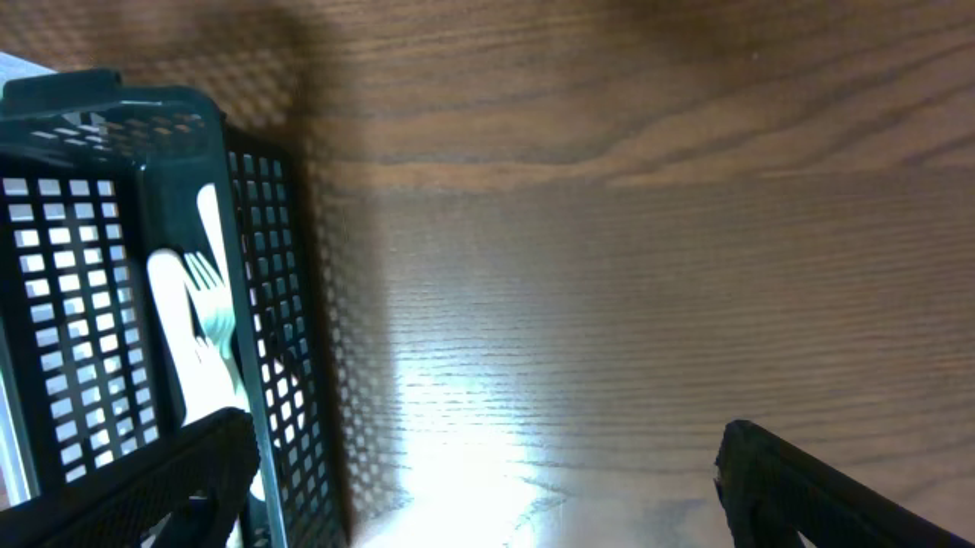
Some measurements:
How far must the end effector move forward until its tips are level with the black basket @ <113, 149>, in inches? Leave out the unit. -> 7.5
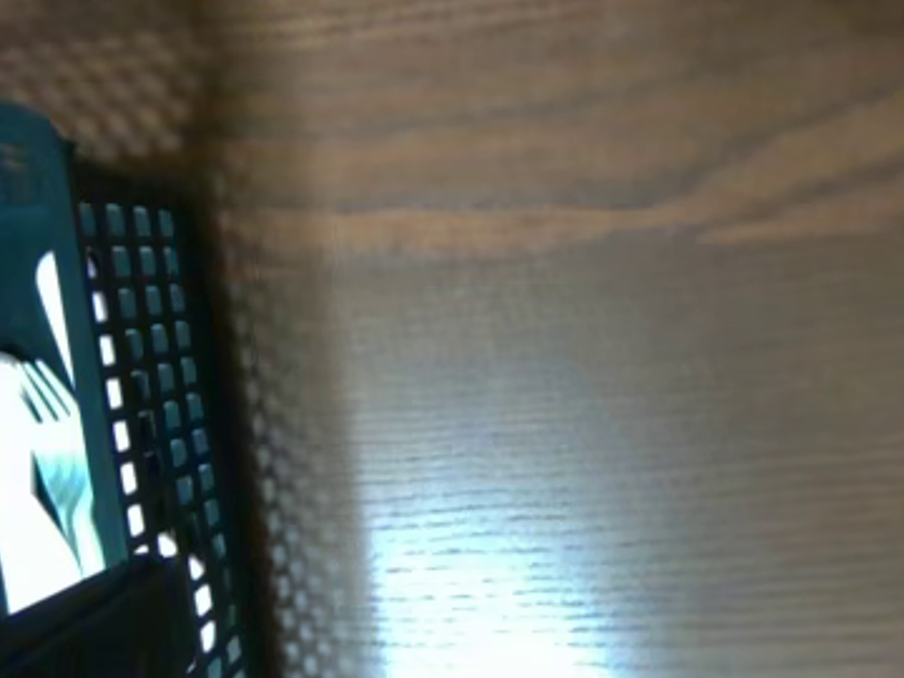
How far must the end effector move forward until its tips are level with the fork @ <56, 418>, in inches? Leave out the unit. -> 7.0
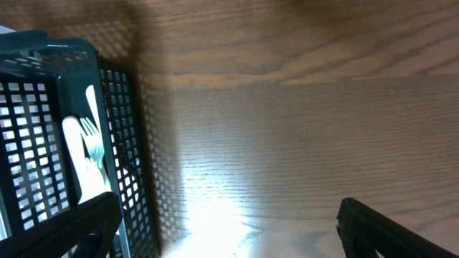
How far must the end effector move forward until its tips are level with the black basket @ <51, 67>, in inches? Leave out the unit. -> 7.3
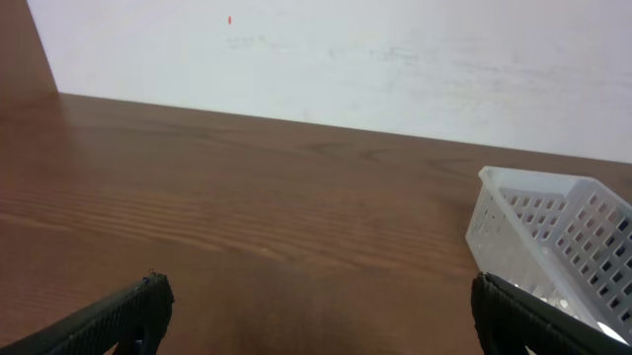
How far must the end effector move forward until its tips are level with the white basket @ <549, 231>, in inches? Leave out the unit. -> 9.0
